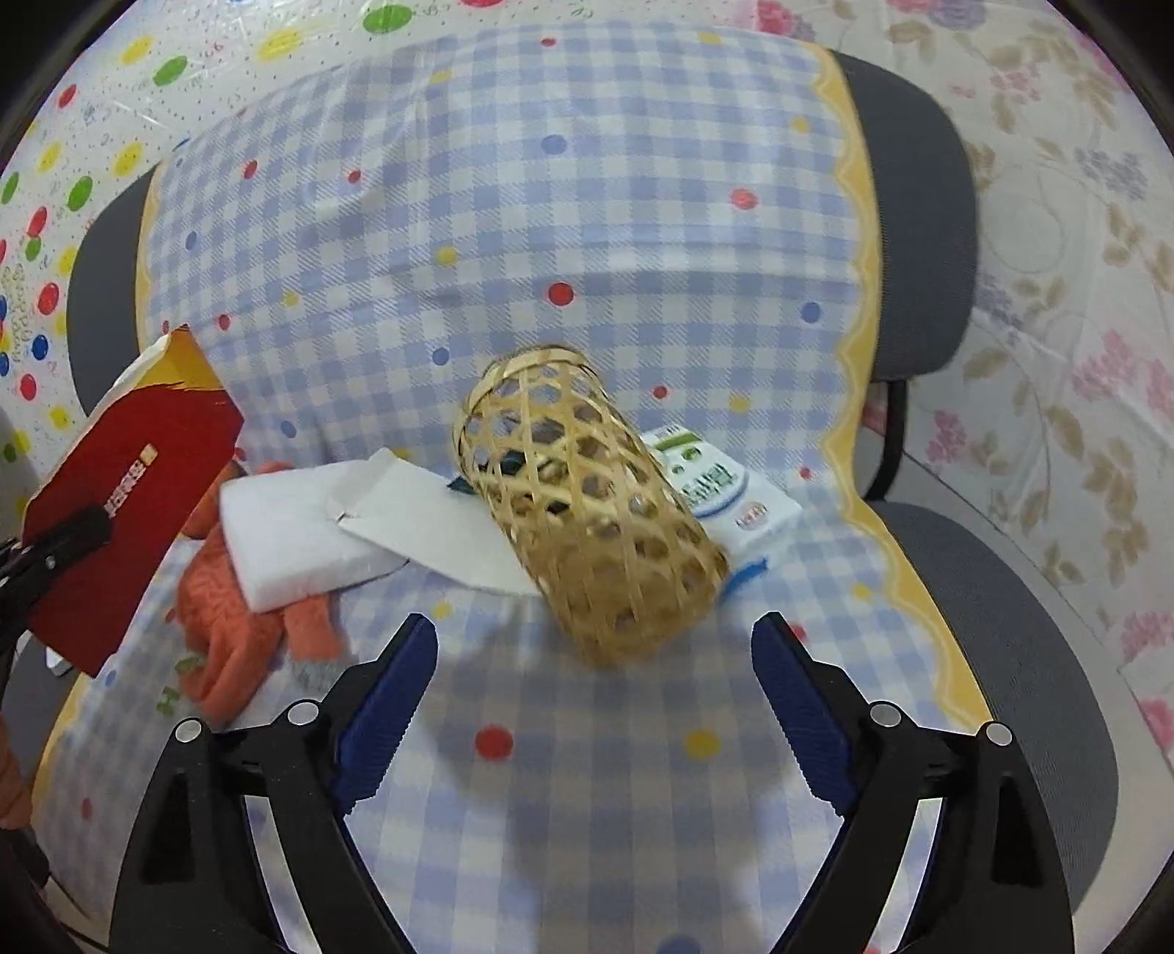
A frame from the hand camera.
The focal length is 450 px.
The side of the image the white foam block near [295, 535] must move toward to reach the small carton near [717, 491] is the right.
Compared with the woven bamboo basket near [588, 513], the small carton near [717, 491] is, in distance from the camera, farther.
toward the orange knitted toy near [228, 630], the camera-relative depth direction for the small carton near [717, 491]: closer
Carrying the orange knitted toy near [228, 630] to the woven bamboo basket near [588, 513] means a horizontal move to the right in the frame.
